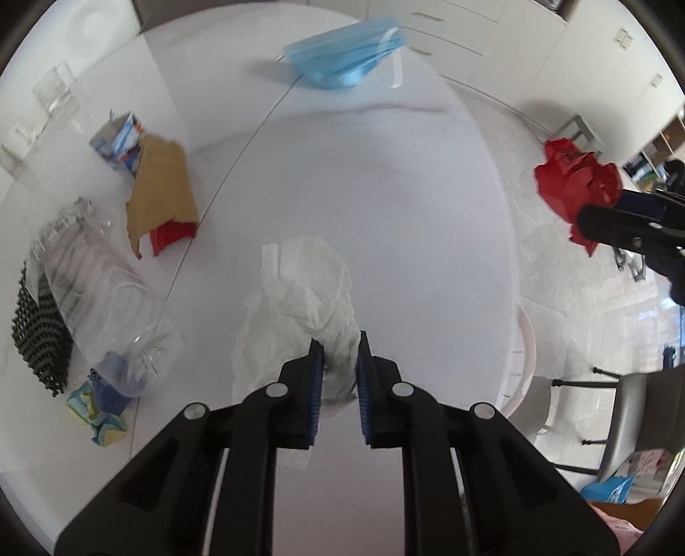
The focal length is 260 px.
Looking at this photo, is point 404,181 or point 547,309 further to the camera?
point 547,309

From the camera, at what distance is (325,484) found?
128 millimetres

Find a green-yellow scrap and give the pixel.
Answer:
(99, 419)

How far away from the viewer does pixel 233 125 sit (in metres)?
0.196

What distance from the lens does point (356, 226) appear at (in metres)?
0.173

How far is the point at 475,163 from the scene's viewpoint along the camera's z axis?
0.198m

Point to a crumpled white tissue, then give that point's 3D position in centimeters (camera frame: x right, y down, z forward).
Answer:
(300, 295), at (-1.5, 0.7, 10.2)

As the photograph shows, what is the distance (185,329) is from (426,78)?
1.149 feet

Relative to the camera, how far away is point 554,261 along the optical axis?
3.309ft

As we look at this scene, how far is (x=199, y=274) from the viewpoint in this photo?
0.522 ft

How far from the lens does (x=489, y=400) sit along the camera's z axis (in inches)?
5.77

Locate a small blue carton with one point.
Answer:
(118, 141)

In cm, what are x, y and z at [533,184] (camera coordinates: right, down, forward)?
(112.7, -54.5, 113.9)

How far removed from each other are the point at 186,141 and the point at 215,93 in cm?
7.7

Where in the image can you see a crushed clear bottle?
(99, 308)

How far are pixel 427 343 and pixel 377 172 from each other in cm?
12.7

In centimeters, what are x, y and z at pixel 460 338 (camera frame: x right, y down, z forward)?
(8.1, 4.0, 15.7)

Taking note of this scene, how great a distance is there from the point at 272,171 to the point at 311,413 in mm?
170

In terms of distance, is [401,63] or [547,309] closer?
[401,63]

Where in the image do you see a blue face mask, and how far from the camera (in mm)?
[347,56], 163 mm

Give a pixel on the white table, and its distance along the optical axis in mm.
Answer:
(385,193), 182 mm

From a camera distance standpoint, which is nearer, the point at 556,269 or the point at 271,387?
the point at 271,387

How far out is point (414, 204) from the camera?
181 millimetres
